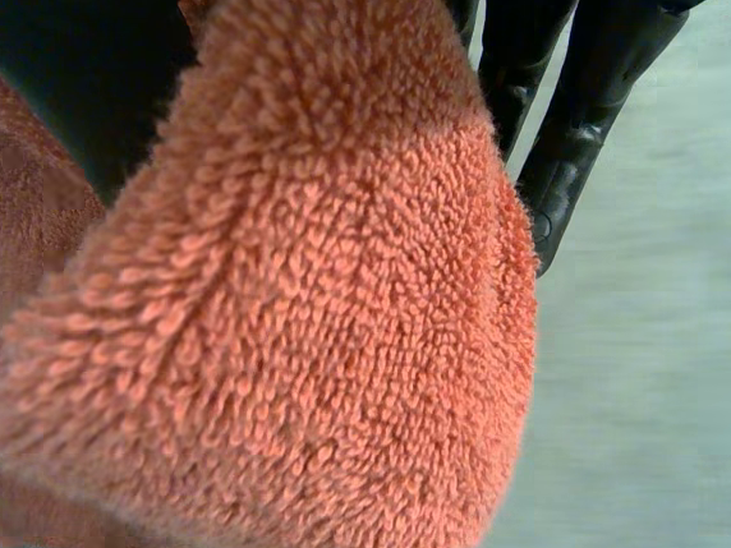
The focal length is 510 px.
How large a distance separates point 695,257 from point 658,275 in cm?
3.8

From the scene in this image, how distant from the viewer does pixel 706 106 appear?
1.501ft

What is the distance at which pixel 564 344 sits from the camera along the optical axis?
0.430m

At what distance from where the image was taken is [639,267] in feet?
1.436

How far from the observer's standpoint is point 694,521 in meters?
0.422

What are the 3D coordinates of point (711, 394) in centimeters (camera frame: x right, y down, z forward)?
(29.8, 10.4, 43.1)

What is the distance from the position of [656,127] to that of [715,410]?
0.255 m

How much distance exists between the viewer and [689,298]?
17.20 inches

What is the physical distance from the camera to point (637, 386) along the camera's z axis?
0.429 meters

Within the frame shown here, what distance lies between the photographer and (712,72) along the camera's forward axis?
461 mm

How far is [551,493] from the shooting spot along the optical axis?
0.419 m

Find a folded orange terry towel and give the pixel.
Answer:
(344,348)

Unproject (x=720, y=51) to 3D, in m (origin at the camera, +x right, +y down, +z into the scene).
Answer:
(0.332, -0.208, 0.463)

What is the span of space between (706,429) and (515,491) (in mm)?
174

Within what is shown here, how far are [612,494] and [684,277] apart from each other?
0.646 feet
